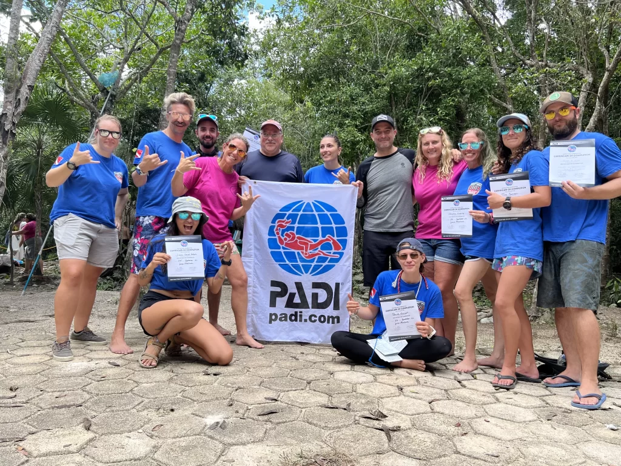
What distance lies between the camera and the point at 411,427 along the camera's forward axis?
2.58 meters

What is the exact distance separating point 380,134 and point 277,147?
0.98m

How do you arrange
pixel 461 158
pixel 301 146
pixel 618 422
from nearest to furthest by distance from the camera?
pixel 618 422, pixel 461 158, pixel 301 146

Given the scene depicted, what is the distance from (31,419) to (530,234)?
10.7ft

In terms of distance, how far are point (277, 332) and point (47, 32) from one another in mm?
3985

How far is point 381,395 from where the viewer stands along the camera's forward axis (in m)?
3.09

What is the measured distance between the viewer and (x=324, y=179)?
487 centimetres

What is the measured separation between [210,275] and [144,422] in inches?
57.3

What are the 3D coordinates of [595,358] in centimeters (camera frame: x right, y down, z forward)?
(185, 81, 316)

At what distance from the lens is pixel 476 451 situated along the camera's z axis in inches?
91.0

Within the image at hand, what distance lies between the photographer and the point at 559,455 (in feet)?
7.51

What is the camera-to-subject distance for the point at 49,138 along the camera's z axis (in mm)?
10148

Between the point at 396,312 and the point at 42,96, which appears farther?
the point at 42,96

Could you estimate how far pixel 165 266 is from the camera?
3.71 meters

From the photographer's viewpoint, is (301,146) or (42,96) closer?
(42,96)

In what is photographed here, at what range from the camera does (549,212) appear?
3426 millimetres

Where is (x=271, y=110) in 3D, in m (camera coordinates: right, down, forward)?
(-1.71, -5.35, 21.31)

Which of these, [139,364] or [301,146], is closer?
[139,364]

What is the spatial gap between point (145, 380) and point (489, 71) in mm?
8766

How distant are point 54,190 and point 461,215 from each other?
9.20m

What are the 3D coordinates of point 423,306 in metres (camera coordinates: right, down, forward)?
(0.88, 0.57, 3.79)

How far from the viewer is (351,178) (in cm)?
470

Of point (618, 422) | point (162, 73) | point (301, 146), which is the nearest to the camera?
point (618, 422)
